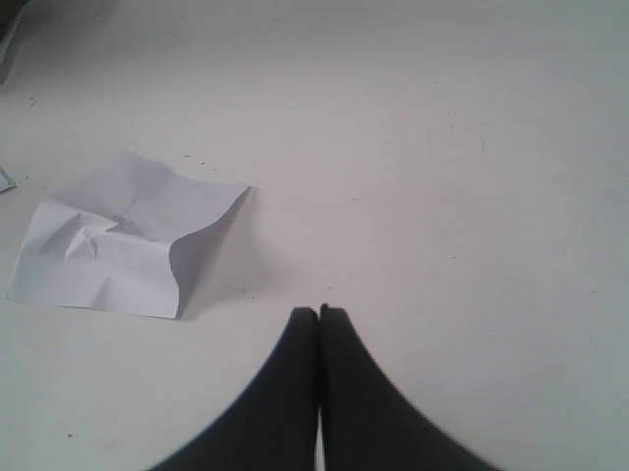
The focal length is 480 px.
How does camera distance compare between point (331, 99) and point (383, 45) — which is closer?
point (331, 99)

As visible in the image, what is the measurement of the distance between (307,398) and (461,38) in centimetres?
51.8

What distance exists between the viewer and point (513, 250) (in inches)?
12.13

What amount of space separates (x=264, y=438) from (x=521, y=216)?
0.304 metres

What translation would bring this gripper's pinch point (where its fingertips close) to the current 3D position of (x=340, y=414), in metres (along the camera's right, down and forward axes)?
(0.003, -0.002, -0.047)

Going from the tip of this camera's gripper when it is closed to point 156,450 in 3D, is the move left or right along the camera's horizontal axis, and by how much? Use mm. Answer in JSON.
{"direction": "left", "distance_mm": 73}

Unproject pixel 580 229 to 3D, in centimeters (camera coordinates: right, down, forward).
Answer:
(17.6, 1.0, 32.2)

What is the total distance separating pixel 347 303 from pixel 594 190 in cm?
20.5

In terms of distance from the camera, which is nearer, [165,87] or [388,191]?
[388,191]

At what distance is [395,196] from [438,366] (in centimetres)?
13.2

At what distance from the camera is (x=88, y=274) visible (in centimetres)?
29.1

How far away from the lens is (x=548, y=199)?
342 mm

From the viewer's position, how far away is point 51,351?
0.859 feet

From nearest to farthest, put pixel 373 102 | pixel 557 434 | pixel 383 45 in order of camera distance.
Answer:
1. pixel 557 434
2. pixel 373 102
3. pixel 383 45

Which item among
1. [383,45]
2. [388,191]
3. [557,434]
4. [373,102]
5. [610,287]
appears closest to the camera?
[557,434]

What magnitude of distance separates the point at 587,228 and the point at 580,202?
0.082 feet

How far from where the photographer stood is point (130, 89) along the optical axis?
0.453 m

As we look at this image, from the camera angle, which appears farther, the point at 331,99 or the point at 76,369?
the point at 331,99

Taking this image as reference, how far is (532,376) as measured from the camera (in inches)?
9.70

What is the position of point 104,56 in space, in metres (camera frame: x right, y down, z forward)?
(-0.213, -0.161, 0.499)

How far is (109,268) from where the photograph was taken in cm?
28.9

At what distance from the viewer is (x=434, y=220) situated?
1.078ft

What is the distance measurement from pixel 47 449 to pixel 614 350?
28.5 centimetres

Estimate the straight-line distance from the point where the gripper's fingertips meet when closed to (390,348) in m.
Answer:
0.150

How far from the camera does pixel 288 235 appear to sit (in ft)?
1.047

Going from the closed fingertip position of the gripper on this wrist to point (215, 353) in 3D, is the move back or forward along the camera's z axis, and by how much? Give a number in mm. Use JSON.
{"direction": "forward", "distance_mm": 139}

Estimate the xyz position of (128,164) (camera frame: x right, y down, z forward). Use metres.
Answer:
(-0.137, -0.037, 0.361)
